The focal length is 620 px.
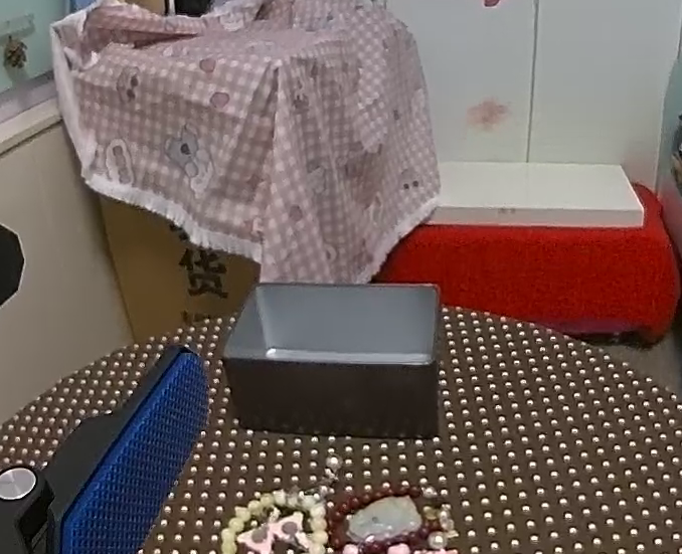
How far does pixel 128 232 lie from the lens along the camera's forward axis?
1186 mm

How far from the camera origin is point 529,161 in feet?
5.453

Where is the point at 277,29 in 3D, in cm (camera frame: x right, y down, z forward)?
(-15.2, -53.4, 128.5)

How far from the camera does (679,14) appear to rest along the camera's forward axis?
1.342 m

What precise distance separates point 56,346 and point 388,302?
87.6 centimetres

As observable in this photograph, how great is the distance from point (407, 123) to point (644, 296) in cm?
72.1

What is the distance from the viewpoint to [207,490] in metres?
0.396

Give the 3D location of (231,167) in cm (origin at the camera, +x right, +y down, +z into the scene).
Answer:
(-17.5, -16.9, 96.9)

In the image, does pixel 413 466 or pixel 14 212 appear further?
pixel 14 212

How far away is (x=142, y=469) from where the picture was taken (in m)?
0.095

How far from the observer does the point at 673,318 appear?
1.528 metres

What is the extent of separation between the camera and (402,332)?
1.369 feet

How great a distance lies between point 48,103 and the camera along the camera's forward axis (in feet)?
3.628

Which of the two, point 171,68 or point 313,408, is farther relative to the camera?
point 171,68

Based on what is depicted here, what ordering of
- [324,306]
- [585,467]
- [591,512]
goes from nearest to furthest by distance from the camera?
[591,512] < [585,467] < [324,306]

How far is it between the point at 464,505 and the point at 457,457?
4.0 centimetres

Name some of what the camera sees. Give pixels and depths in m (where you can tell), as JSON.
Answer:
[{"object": "dark red bead bracelet", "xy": [386, 522]}, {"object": "open grey box", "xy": [336, 356], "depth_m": 0.400}, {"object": "pale bead bracelet", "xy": [268, 542]}]

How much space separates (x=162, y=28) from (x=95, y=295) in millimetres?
552
